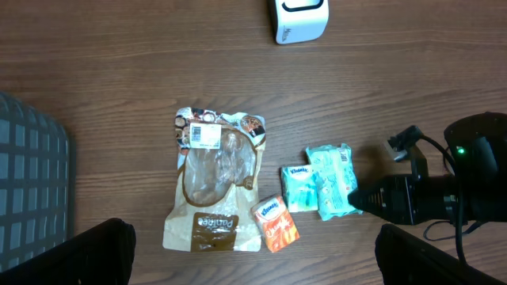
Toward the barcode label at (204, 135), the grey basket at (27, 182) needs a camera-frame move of 180 mm right, 57 mm up and 120 mm forward.
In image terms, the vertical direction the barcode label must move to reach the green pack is down.
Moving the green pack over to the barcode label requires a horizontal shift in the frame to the left.
